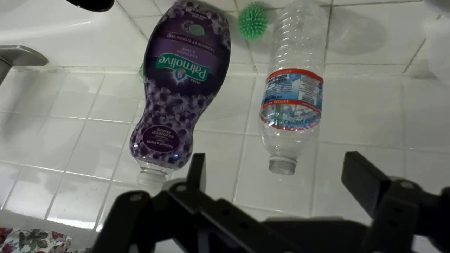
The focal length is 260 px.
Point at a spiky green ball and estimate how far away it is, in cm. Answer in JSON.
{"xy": [252, 22], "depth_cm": 30.8}
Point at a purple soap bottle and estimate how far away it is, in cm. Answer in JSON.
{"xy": [179, 81], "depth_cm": 29.2}
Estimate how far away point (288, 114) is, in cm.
24.7
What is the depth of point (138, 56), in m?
0.480
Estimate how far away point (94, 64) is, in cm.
54.7
